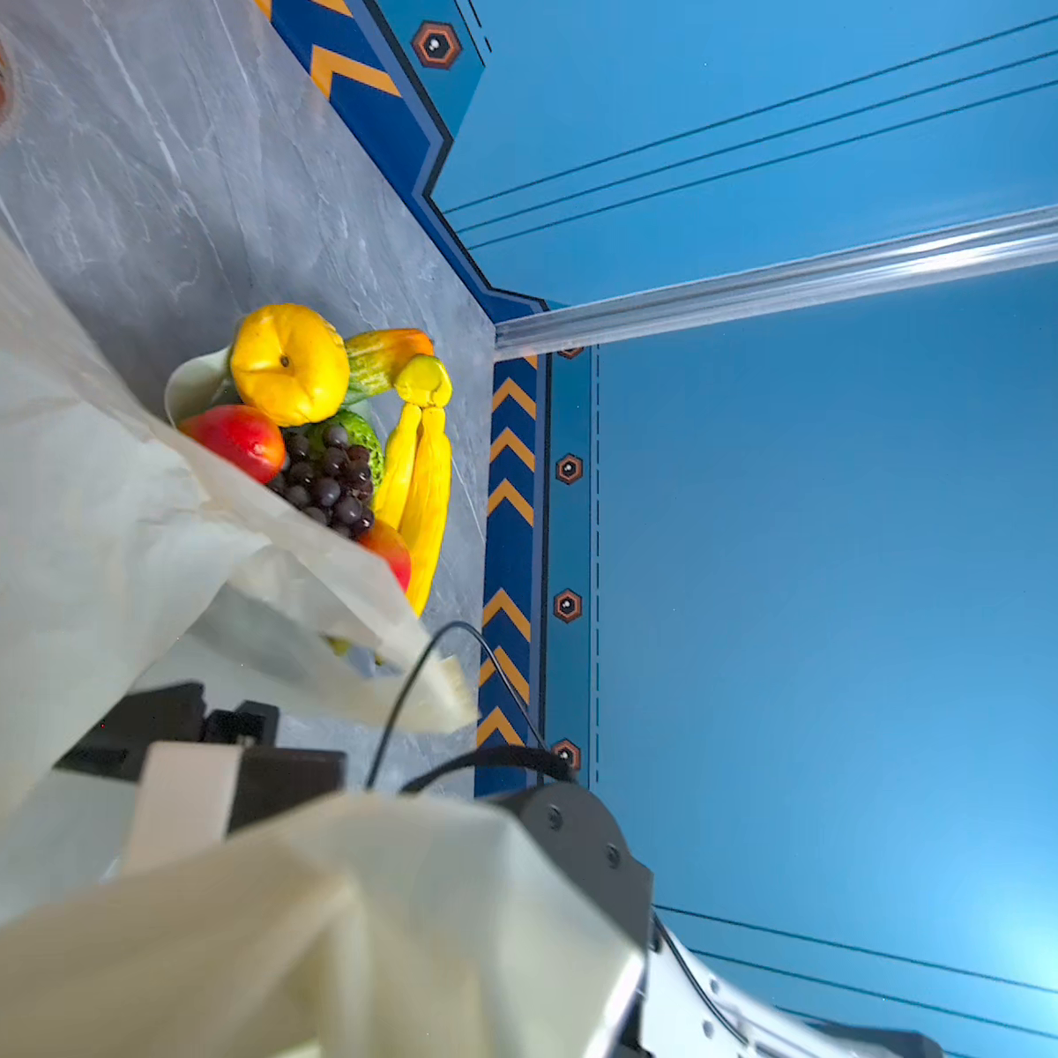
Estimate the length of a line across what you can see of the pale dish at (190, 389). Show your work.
Real size ≈ 4.2 cm
Edge pixels: (164, 404), (228, 367)
Size in the image = √((228 - 164)² + (404 - 367)²) = 74 px
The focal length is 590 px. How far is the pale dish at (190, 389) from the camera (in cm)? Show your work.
Distance = focal length · real size / size in the image = 590 · 4.2 / 74 = 33.5 cm
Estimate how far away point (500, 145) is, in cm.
65.5
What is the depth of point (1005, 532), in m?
0.669
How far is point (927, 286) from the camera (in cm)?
75.4
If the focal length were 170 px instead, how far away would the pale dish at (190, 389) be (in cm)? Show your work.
Distance = focal length · real size / size in the image = 170 · 4.2 / 74 = 9.6 cm
